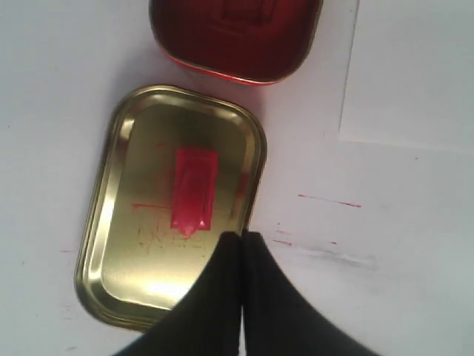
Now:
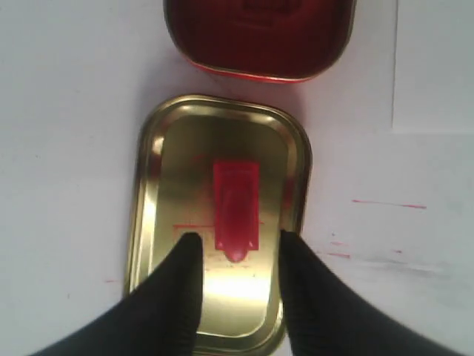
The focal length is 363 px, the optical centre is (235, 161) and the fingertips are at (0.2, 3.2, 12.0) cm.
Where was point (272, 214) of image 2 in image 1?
[226, 202]
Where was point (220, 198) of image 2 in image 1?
[179, 180]
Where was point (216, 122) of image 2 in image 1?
[184, 112]
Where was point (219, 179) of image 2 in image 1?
[180, 163]
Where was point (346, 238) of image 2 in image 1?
[290, 227]
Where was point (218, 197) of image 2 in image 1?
[178, 179]
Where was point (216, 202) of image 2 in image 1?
[175, 184]
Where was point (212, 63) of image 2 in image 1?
[187, 59]
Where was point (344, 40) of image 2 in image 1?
[304, 54]
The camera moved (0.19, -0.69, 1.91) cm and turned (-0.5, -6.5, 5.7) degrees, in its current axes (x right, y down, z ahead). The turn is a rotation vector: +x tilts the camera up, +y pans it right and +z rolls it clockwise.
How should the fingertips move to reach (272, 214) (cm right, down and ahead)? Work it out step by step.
Same point in image 1: (226, 202)
Lens distortion: small
With the camera's turn undone = (226, 202) rotated by (0.5, 6.5, -5.7) degrees = (271, 198)
Parallax in y = 198 - 214 = -16 px
Pixels from centre = 198 - 161 = 37 px
Depth = (focal length · move down - pixels from centre · move ahead) / parallax = (363 · (-0.69) - 37 · 1.91) / (-16) = (-250.47 - 70.67) / (-16) = -321.14 / (-16) = 20.1 cm
Right of the camera = (x - centre x) · depth / focal length = (272 - 235) · 20.1 / 363 = 2.0 cm
Down from the camera = (y - centre y) · depth / focal length = (214 - 161) · 20.1 / 363 = 2.9 cm
From the fingertips = (right, down, depth) - fingertips = (2.0, 2.9, 20.1) - (0.2, 3.2, 12.0) = (1.8, -0.3, 8.1) cm
Between the fingers? no
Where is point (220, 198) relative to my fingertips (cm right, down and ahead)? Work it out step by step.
Same point in image 1: (179, 180)
Lens distortion: small
With the camera's turn undone = (179, 180) rotated by (0.5, 6.5, -5.7) degrees = (223, 180)
Parallax in y = 180 - 198 = -18 px
Pixels from centre = 180 - 161 = 19 px
Depth = (focal length · move down - pixels from centre · move ahead) / parallax = (363 · (-0.69) - 19 · 1.91) / (-18) = (-250.47 - 36.29) / (-18) = -286.76 / (-18) = 15.9 cm
Right of the camera = (x - centre x) · depth / focal length = (220 - 235) · 15.9 / 363 = -0.7 cm
Down from the camera = (y - centre y) · depth / focal length = (198 - 161) · 15.9 / 363 = 1.6 cm
From the fingertips = (right, down, depth) - fingertips = (-0.7, 1.6, 15.9) - (0.2, 3.2, 12.0) = (-0.9, -1.6, 3.9) cm
Between the fingers? no
